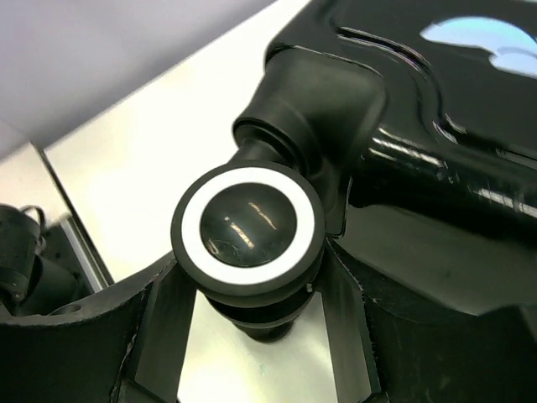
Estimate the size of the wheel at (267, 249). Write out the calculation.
Real size: about 5.7 cm
Endpoints: (189, 188), (311, 284)
Size in pixels = sqrt((311 - 189)^2 + (284 - 188)^2) = 155 px
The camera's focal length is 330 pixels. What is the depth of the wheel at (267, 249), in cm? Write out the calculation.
Distance from the camera = focal length * real size / size in pixels = 330 * 5.7 / 155 = 12.1 cm
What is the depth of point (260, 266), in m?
0.105
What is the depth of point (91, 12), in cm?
47.2
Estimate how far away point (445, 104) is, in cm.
13.1
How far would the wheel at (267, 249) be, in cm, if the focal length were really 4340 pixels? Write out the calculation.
Distance from the camera = focal length * real size / size in pixels = 4340 * 5.7 / 155 = 159.6 cm
